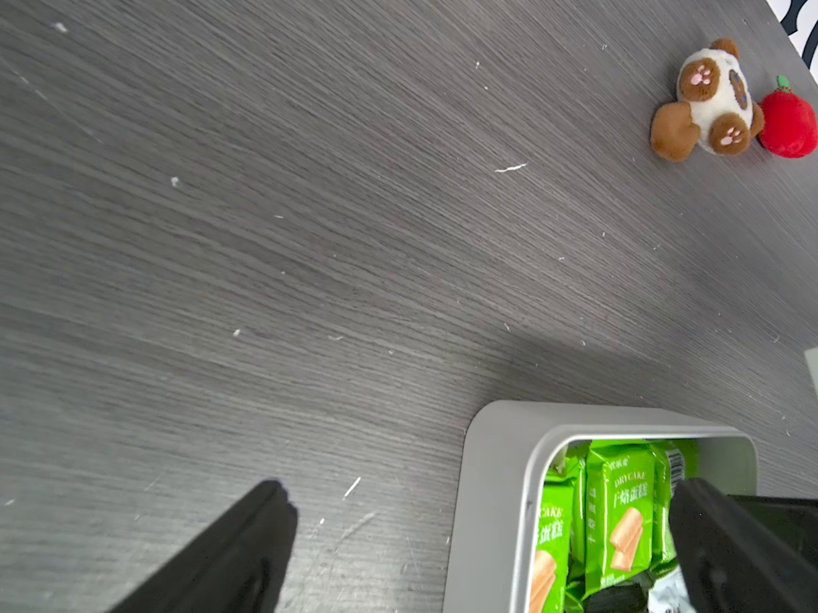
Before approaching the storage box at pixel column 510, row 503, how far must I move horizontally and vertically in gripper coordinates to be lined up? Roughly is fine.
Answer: Right 1 inch, then down 3 inches
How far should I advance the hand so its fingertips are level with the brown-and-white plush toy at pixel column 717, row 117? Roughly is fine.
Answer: 10 inches
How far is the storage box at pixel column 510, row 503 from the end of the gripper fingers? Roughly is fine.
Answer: 4 inches
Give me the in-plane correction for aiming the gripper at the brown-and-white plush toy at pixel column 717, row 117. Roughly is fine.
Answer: Right 7 inches, then up 2 inches
